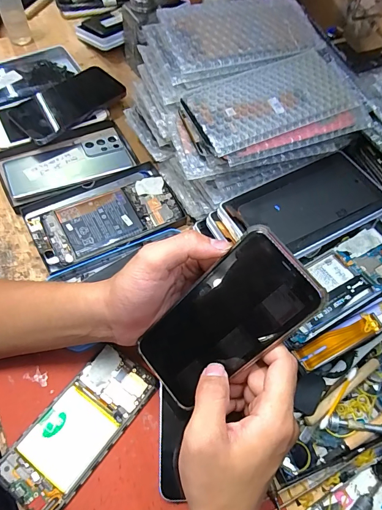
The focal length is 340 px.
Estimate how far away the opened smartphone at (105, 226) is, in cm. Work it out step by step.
Edges: (34, 243), (172, 191)
Actual span across the view ≈ 17.8 cm
Apparent span = √((172 - 34)² + (243 - 191)²) = 147 px
Depth = focal length × actual span / apparent span = 340 × 17.8 / 147 = 41.2 cm
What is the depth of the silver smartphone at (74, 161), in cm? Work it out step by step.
Edges: (2, 183), (125, 142)
Actual span across the view ≈ 17.4 cm
Apparent span = √((125 - 2)² + (183 - 142)²) = 130 px
Depth = focal length × actual span / apparent span = 340 × 17.4 / 130 = 45.5 cm
